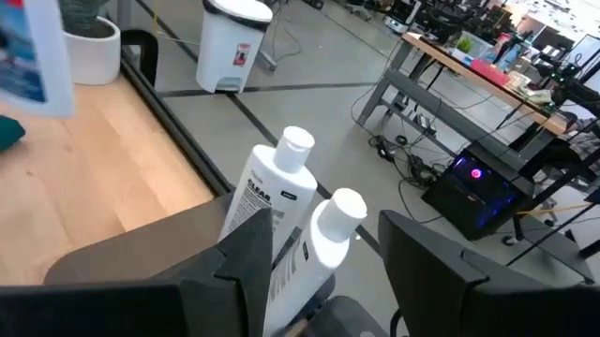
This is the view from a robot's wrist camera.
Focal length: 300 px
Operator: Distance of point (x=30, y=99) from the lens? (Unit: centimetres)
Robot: 24.8 centimetres
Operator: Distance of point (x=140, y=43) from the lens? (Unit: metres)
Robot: 0.573 metres
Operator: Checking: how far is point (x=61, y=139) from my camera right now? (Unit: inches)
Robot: 14.8 inches
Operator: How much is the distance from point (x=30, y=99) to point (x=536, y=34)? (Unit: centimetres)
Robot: 522.6 centimetres
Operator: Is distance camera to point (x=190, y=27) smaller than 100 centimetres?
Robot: no
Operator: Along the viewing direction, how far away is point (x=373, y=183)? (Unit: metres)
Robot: 2.120 metres
